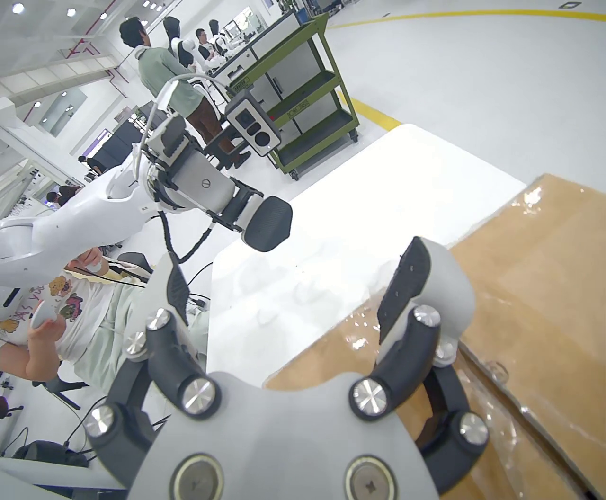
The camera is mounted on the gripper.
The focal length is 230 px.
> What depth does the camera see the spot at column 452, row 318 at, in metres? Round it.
0.07 metres
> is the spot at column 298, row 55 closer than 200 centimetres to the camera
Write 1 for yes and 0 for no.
1
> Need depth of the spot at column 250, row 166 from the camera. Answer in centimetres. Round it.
240 centimetres
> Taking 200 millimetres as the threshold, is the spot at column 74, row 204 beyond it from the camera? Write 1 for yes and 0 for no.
1
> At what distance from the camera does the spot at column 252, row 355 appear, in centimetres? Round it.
38 centimetres
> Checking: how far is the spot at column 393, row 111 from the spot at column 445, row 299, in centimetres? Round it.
183 centimetres
